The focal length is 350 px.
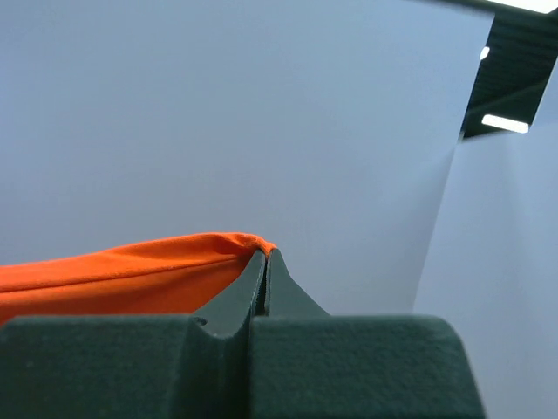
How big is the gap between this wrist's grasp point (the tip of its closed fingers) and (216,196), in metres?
0.653

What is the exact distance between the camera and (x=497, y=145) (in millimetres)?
645

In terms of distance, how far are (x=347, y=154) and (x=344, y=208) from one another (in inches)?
4.78

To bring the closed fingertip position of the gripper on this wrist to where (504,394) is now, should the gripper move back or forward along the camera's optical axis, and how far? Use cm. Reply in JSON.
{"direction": "forward", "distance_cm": 35.5}

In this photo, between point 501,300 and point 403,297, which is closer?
point 501,300

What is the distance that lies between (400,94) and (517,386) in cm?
59.1

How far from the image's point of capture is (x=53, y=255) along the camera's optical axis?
787mm

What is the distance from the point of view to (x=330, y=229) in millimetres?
798

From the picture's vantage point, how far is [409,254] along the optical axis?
80.6cm

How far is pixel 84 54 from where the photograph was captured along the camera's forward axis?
761 mm

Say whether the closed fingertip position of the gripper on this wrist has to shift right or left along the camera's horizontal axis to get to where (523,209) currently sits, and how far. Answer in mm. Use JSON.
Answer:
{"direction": "right", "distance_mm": 396}

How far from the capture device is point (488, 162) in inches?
25.90

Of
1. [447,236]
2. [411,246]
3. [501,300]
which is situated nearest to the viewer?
[501,300]

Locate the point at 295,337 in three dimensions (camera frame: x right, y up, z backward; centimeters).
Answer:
(0.1, -1.2, -3.3)

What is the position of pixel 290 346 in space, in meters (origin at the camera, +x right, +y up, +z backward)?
(0.001, -0.013, -0.032)

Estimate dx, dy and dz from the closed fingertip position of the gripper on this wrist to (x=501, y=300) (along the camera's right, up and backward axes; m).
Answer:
(0.363, -0.124, -0.403)

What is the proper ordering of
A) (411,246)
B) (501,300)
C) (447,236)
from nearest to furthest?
(501,300) < (447,236) < (411,246)

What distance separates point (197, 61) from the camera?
2.508 feet

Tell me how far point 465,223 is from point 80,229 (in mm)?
837

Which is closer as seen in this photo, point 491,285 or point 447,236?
point 491,285

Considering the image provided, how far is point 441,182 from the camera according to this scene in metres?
0.791

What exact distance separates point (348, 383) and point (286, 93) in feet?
2.603

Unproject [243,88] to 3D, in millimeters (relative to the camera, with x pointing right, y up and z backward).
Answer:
(-83, 276, -770)

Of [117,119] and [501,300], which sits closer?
[501,300]

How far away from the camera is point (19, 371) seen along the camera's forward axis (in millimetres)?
31

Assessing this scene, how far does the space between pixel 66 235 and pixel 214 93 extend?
467 mm

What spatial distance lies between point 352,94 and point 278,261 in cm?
72.1
